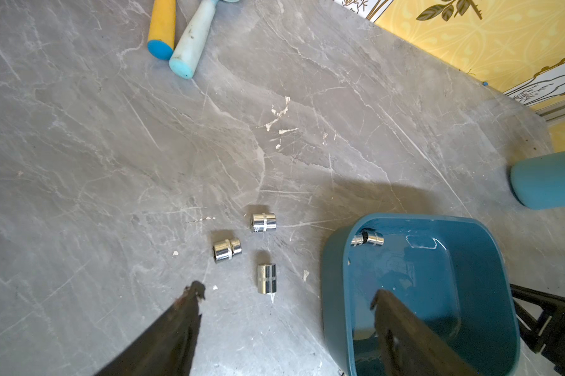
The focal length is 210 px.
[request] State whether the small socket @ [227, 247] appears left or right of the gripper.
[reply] Left
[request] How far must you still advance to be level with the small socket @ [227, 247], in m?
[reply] 0.091 m
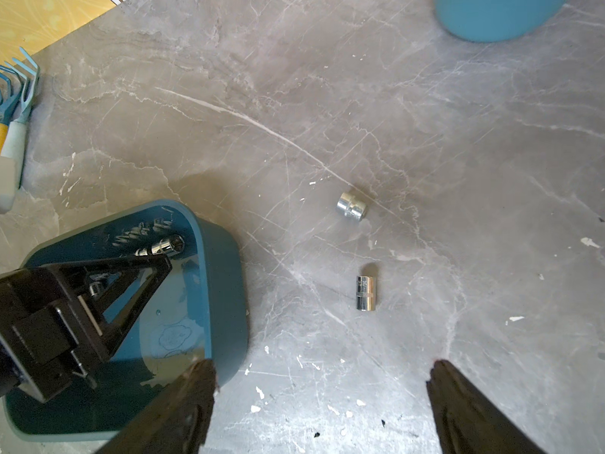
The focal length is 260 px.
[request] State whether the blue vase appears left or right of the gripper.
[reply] Right
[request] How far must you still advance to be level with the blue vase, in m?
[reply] 0.181 m
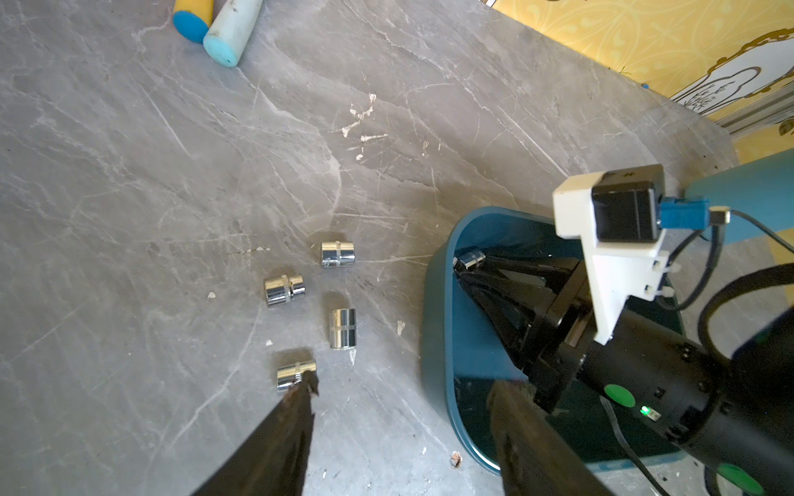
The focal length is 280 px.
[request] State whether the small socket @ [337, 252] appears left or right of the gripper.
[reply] Left
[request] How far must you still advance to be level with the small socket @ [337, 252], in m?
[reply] 0.120 m
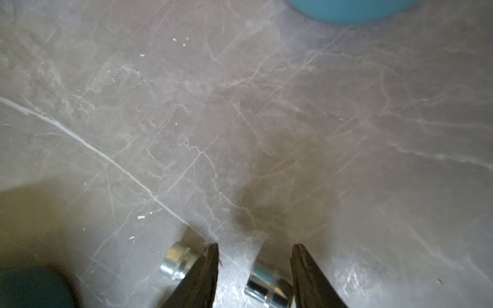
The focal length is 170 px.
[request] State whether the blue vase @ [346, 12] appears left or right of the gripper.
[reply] Right
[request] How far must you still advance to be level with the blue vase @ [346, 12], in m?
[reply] 0.049 m
